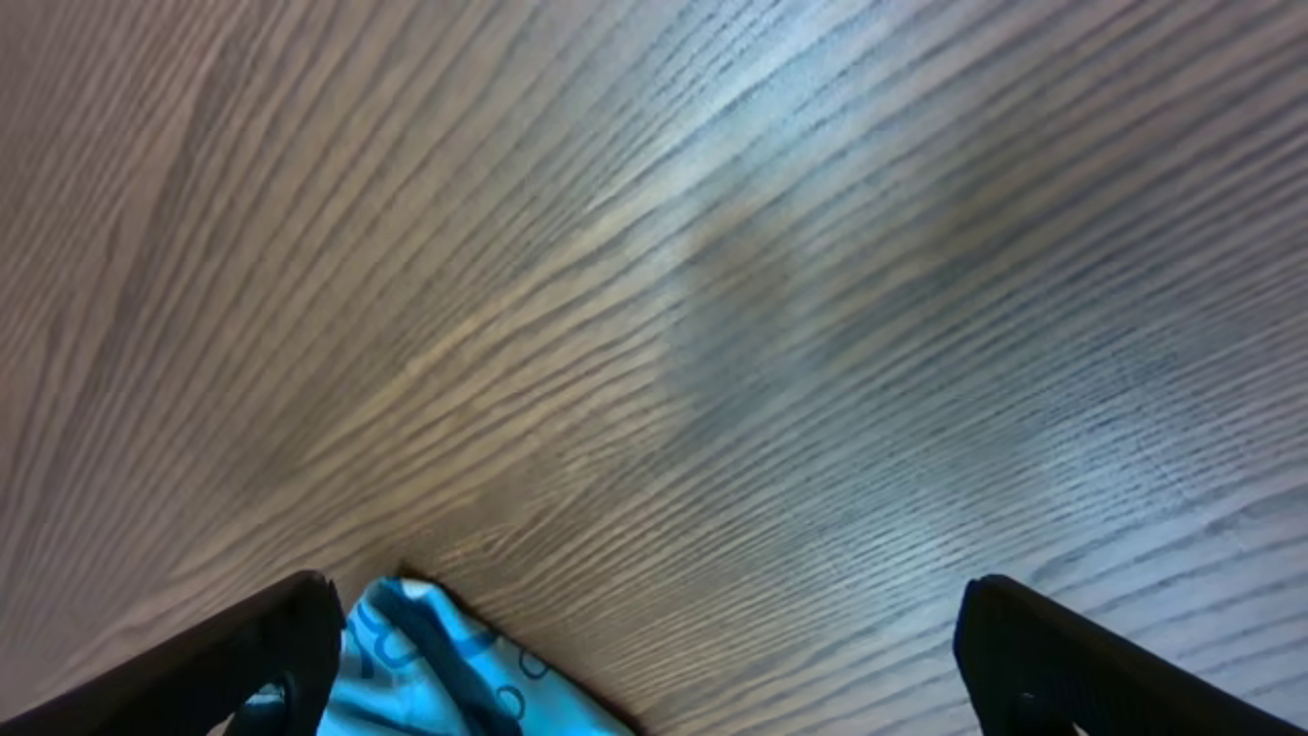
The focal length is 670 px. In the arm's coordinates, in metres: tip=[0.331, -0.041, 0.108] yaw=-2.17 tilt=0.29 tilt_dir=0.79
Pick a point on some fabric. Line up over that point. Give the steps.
Fabric: pixel (434, 677)
Spot straight below the gripper: (760, 344)
Offset right in the picture ≈ -0.115 m
Offset up in the picture ≈ -0.145 m
Picture right, in the arm's axes = (cos(yaw), sin(yaw)) = (cos(-2.17), sin(-2.17)) = (-0.564, -0.826)
Picture up, in the arm's axes = (-sin(yaw), cos(yaw)) = (0.826, -0.564)
Move = offset right × picture right + offset up × picture up = -0.115 × (-0.564, -0.826) + (-0.145) × (0.826, -0.564) = (-0.055, 0.177) m
Target = tip + move = (0.331, -0.041) + (-0.055, 0.177) = (0.276, 0.136) m
Length of the move = √((-0.055)² + 0.177²) = 0.185 m
Lined up already (within 0.02 m)? 0.185 ≥ 0.02, so no
